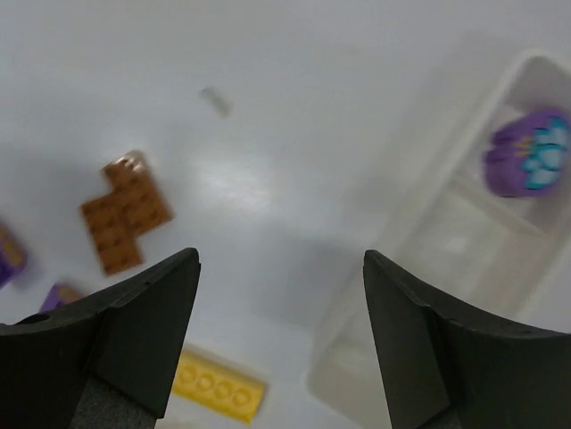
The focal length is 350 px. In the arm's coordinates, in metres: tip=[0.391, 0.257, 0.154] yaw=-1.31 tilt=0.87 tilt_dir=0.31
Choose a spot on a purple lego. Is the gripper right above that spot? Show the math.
Purple lego: pixel (526, 160)
Where the gripper would land: (297, 235)
Gap right in the image ~ 0.164 m
Gap up in the image ~ 0.056 m
Image right, in the arm's axes = (cos(yaw), sin(yaw)) = (cos(-1.31), sin(-1.31)) = (0.258, -0.966)
Image up, in the arm's axes = (-sin(yaw), cos(yaw)) = (0.966, 0.258)
Move = gap right * image right + gap up * image up = 0.164 * (0.258, -0.966) + 0.056 * (0.966, 0.258) = (0.096, -0.144) m
New position = tip + move = (0.391, 0.257) + (0.096, -0.144) = (0.487, 0.113) m
Distance to move = sqrt(0.096**2 + (-0.144)**2) = 0.173 m
Lined up (within 0.02 m)? 0.173 >= 0.02, so no
